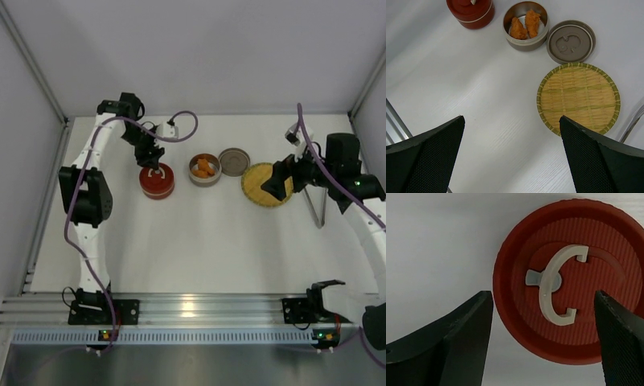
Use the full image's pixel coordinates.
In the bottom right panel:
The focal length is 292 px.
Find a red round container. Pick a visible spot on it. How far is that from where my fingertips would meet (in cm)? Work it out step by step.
Where the fingertips would meet: pixel (541, 298), depth ≈ 14.9 cm
Red round container: pixel (577, 279), depth ≈ 19.6 cm
Forward = object depth − fingertip depth = 19.6 − 14.9 = 4.7 cm
Right of the fingertips ≈ 2.4 cm
Down from the fingertips ≈ -0.7 cm
Distance = √(forward² + right² + down²) = √(4.7² + 2.4² + (-0.7)²) = 5.3 cm
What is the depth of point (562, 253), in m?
0.177
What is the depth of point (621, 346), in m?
0.097
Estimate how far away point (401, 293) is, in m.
0.271
